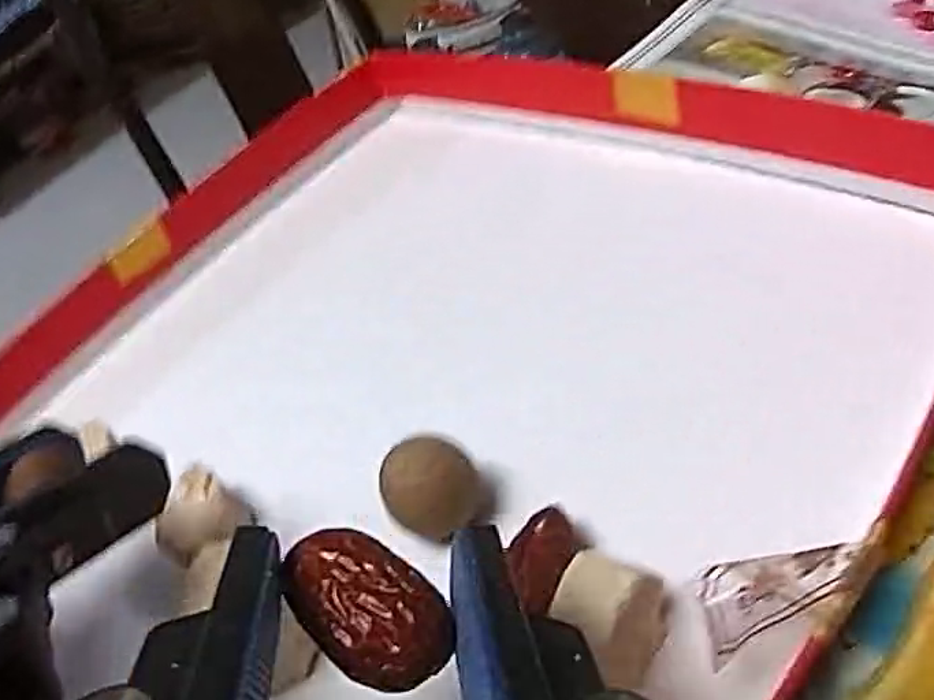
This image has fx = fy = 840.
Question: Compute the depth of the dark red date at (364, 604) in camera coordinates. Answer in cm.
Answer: 11.0

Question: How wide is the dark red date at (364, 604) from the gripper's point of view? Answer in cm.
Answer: 1.7

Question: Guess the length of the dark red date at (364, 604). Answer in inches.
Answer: 1.0

